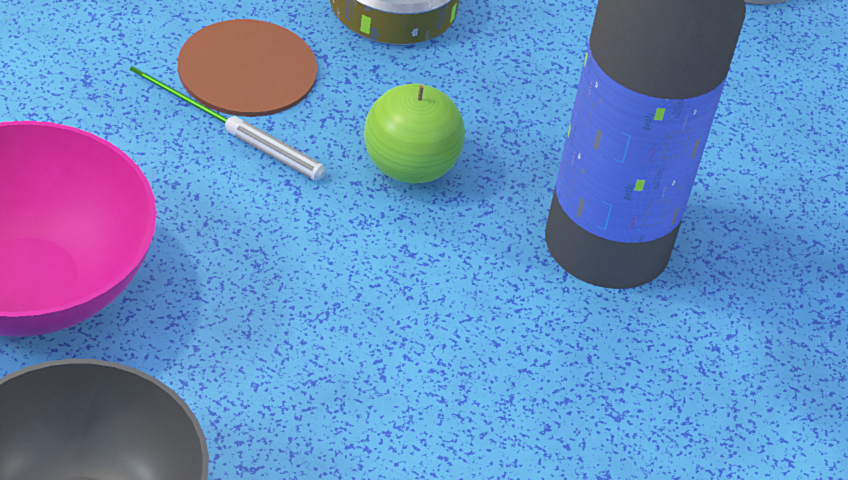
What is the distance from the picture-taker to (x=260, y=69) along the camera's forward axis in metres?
1.139

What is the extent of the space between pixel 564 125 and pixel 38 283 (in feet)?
1.136

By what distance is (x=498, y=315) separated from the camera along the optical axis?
102.7cm

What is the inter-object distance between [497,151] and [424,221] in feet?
0.258

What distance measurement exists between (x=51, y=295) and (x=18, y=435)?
0.354ft

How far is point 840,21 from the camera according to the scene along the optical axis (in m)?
1.243

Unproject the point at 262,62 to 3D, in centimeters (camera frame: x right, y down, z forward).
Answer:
(-10.2, -11.2, 114.4)

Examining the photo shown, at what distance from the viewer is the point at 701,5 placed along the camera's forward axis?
908mm

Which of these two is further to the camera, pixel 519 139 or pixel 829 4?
pixel 829 4

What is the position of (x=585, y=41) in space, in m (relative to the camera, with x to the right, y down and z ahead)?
(0.107, -0.131, 1.199)

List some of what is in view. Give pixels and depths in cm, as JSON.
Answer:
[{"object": "screwdriver", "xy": [253, 136], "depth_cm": 108.9}]

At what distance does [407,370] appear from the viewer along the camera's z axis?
99.3 cm

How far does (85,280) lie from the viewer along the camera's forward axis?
1005 mm

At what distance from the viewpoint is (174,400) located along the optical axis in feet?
2.953

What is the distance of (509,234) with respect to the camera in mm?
1072

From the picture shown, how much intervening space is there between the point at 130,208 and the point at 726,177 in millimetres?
371

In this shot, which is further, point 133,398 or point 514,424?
point 514,424

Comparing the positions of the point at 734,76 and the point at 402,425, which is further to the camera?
the point at 734,76
